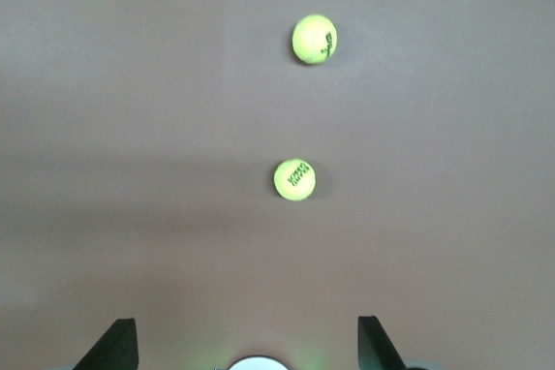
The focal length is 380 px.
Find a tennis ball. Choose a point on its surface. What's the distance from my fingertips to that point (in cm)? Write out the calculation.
Where the fingertips would meet: pixel (247, 323), depth ≈ 16.4 cm
Tennis ball: pixel (314, 38), depth ≈ 54.6 cm
Ahead = object depth − fingertip depth = 54.6 − 16.4 = 38.2 cm
Right of the fingertips ≈ 7.2 cm
Down from the fingertips ≈ -27.8 cm
Distance = √(ahead² + right² + down²) = √(38.2² + 7.2² + (-27.8)²) = 47.8 cm
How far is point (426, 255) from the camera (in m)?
0.69
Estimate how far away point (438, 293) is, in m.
0.71
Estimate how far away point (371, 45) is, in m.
0.60
